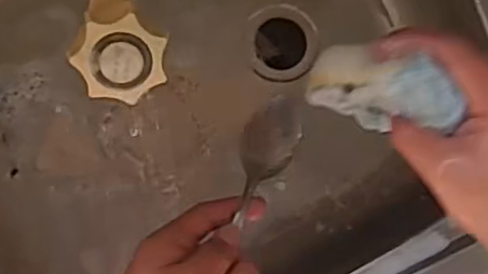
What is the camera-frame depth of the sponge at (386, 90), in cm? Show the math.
Opposite edges: (305, 86), (468, 106)
Actual span across the line of sight ≈ 8.6 cm
Span in pixels = √((468 - 305)² + (106 - 86)²) = 164 px
Focal length ≈ 700 px
Distance from the camera = focal length × actual span / span in pixels = 700 × 8.6 / 164 = 36.7 cm
